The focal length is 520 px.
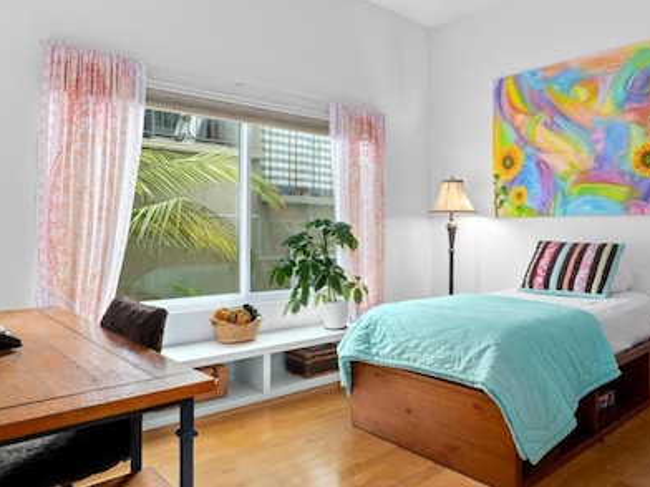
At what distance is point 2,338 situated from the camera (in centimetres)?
147

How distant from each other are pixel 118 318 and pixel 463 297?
6.55 ft

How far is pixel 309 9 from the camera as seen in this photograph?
12.3 feet

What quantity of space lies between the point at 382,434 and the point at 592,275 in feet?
5.36

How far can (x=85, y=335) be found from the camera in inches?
67.2

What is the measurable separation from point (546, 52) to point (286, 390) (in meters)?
3.04

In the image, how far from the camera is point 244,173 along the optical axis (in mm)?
3651

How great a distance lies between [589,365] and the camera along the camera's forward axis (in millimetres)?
2356

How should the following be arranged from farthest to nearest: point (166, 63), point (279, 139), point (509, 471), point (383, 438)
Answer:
point (279, 139) > point (166, 63) > point (383, 438) > point (509, 471)

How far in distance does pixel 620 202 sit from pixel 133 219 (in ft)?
10.2

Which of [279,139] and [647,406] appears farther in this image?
[279,139]

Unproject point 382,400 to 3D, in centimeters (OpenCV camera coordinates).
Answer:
(30, 79, 262)

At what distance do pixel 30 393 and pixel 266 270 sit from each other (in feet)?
8.73

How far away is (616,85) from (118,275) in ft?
10.9

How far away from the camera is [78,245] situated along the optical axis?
110 inches

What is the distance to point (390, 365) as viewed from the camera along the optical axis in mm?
2524

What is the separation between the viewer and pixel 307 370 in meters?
3.49

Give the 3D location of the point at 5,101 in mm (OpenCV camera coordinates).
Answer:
(-1545, -695, 2671)

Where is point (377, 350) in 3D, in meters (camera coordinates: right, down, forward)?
(0.27, 0.53, 2.61)

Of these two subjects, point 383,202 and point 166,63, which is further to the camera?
point 383,202

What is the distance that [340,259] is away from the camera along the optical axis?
13.1 feet

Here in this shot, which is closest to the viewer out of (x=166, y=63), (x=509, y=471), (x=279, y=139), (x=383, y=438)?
(x=509, y=471)

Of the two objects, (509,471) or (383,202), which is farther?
(383,202)
